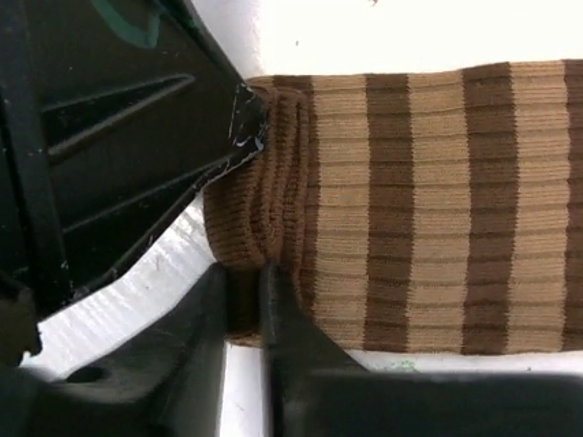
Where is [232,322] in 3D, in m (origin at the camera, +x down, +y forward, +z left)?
(0.029, 0.149, 0.016)

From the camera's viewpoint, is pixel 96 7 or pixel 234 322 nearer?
pixel 96 7

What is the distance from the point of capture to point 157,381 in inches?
2.79

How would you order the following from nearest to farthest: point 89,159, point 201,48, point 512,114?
point 89,159 → point 201,48 → point 512,114

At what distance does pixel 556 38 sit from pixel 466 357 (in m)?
0.089

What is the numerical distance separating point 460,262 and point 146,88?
9.3 cm

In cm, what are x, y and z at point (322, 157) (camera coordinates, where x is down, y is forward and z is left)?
(-1.6, 14.6, -0.8)

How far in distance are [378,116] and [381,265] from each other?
0.131 feet

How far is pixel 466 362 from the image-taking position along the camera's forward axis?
6.00 inches

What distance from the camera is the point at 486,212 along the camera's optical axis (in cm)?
14.3

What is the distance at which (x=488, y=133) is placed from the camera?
14.2cm

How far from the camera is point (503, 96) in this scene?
0.142 m

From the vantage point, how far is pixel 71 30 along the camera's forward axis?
80 mm

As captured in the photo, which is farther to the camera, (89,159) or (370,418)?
(89,159)

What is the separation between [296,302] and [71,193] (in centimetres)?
5.1

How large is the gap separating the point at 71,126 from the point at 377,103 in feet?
0.292

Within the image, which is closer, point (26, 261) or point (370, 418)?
point (370, 418)

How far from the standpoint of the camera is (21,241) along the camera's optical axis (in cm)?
6.5

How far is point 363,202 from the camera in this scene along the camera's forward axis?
146 millimetres

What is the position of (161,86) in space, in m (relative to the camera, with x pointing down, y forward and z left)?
(-0.024, 0.098, 0.024)

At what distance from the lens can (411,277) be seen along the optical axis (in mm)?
146

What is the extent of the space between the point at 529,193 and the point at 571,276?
2.5cm

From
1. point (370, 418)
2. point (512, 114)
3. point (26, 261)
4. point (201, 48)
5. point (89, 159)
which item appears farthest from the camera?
point (512, 114)
